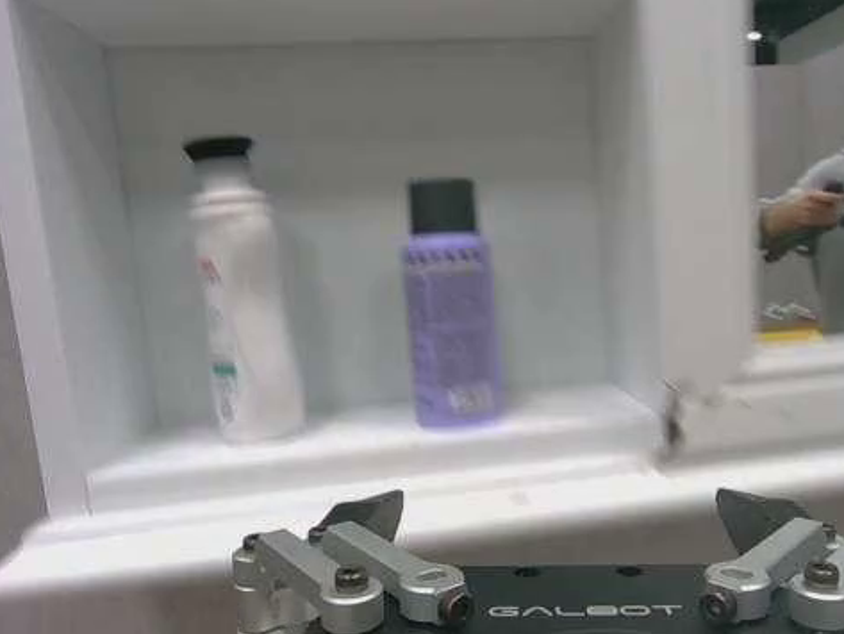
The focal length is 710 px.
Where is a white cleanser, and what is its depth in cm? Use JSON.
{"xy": [239, 290], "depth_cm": 32.0}
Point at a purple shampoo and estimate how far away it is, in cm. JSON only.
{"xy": [448, 308], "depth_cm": 32.8}
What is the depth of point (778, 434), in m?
0.32
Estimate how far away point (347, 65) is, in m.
0.37
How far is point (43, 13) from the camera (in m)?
0.29
